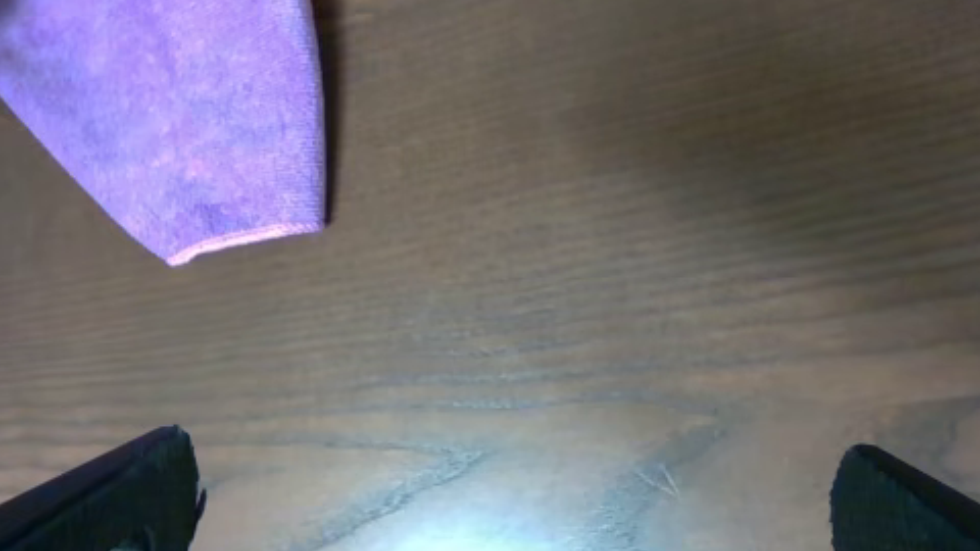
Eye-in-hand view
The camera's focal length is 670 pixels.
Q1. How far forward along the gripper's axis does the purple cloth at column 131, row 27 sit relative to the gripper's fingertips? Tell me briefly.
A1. Roughly 235 millimetres ahead of the tips.

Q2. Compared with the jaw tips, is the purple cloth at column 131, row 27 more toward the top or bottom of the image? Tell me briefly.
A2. The purple cloth at column 131, row 27 is closer to the top edge than the jaw tips.

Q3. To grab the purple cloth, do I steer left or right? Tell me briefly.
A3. Going by the photo, left.

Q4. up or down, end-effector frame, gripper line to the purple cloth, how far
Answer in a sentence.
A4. Offset is 40 millimetres up.

